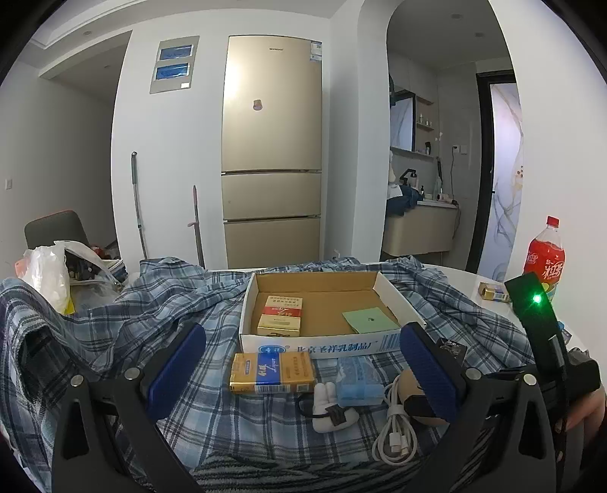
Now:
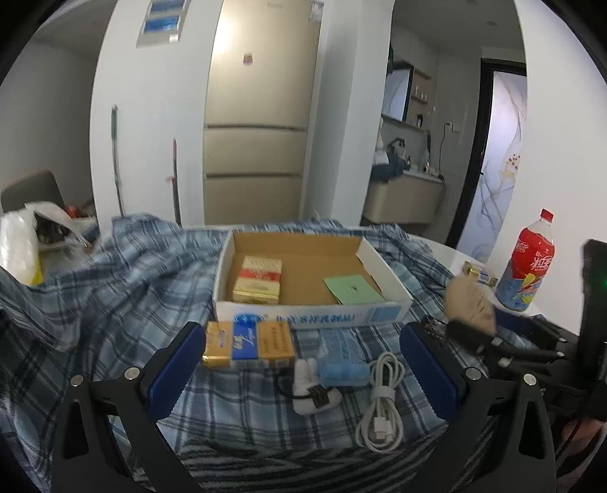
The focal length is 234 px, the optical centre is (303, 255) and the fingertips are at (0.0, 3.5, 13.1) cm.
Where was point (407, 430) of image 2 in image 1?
[423, 444]
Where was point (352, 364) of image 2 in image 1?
[367, 384]
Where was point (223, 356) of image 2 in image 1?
[248, 382]
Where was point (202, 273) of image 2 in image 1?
[228, 311]
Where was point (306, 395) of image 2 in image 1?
[324, 414]
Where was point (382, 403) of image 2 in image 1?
[397, 420]
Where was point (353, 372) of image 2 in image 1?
[368, 391]
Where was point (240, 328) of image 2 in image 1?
[264, 359]
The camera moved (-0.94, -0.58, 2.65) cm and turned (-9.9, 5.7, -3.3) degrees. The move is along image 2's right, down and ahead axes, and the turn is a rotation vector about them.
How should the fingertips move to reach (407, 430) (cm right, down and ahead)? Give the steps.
Same point in image 1: (423, 444)
Lens distortion: too large to triangulate
Depth by eye ≈ 15.5 cm
Right of the camera ≈ 9.6 cm
Down from the camera ≈ 16.2 cm
Offset = (right, down, depth) - fingertips = (9.6, 16.2, 15.5) - (0.0, 3.5, 13.1) = (9.6, 12.7, 2.4) cm
Between the fingers? no
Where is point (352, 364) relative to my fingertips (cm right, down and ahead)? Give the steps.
Same point in image 1: (367, 384)
Lens distortion: too large to triangulate
Depth by eye ≈ 17.8 cm
Right of the camera ≈ 4.1 cm
Down from the camera ≈ 9.1 cm
Offset = (right, down, depth) - fingertips = (4.1, 9.1, 17.8) - (0.0, 3.5, 13.1) = (4.1, 5.6, 4.7) cm
Between the fingers? no
